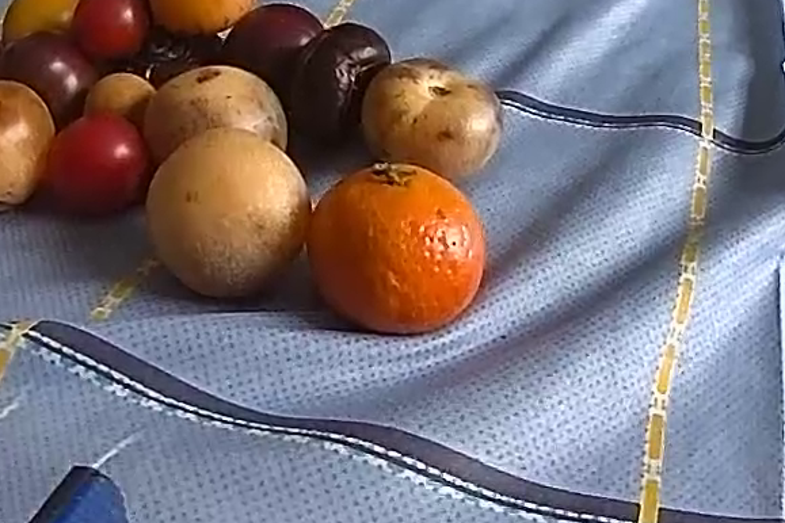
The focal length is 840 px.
Prompt: Splitting the photo down the middle, which half would be safe to throw away if the speckled tan round fruit at (231, 202) is needed, left or right?
Response: Right

Prompt: Sweeping across the picture rightward, which of the speckled tan round fruit at (231, 202) or the orange at (396, 239) gets touched first?
Response: The speckled tan round fruit

Prompt: Using only one horizontal arrow key, which one, left or right, walks a crosshair from the small red tomato at (95, 165) onto the orange at (396, 239)?
Response: Right

Prompt: Assuming grippers parked at each side edge of the image and the closer one picks things up, will the left gripper pick up the small red tomato at (95, 165)?
Response: Yes

